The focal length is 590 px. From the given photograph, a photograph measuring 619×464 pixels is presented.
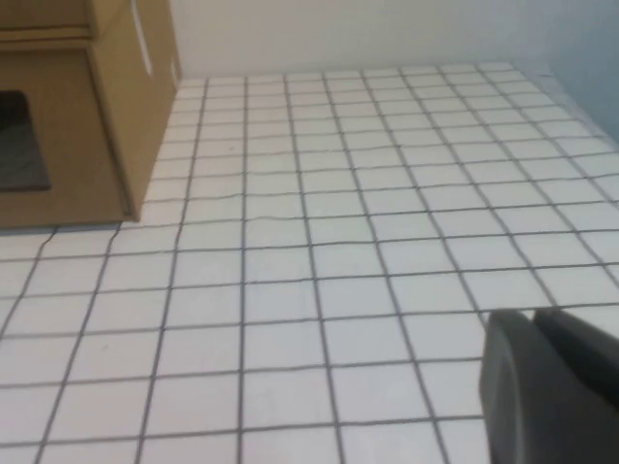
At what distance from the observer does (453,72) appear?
71.5 cm

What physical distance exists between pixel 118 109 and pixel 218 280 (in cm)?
14.4

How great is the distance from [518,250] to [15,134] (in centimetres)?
35.5

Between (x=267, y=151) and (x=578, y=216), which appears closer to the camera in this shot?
(x=578, y=216)

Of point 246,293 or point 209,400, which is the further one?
point 246,293

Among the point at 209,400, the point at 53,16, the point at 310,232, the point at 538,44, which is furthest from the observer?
the point at 538,44

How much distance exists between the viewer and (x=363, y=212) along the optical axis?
45.4 cm

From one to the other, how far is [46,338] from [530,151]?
420mm

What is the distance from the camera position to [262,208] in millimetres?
464

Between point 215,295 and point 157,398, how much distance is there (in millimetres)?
85

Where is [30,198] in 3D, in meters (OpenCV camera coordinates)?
(-0.204, -0.025, 0.431)

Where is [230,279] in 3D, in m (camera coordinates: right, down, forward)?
(-0.052, 0.031, 0.388)

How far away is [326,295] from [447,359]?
0.284ft

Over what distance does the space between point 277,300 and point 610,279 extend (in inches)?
8.35

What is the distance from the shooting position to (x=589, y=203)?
456 millimetres

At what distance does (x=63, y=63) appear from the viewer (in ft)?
1.24

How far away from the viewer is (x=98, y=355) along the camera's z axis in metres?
0.33

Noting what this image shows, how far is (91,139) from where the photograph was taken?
407mm

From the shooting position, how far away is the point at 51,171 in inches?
16.54

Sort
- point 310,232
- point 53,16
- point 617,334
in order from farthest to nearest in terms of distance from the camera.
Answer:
1. point 310,232
2. point 53,16
3. point 617,334

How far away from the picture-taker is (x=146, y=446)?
0.28m

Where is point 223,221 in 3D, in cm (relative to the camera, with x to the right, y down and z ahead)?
(-6.5, -0.8, 44.8)

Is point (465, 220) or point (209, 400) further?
point (465, 220)
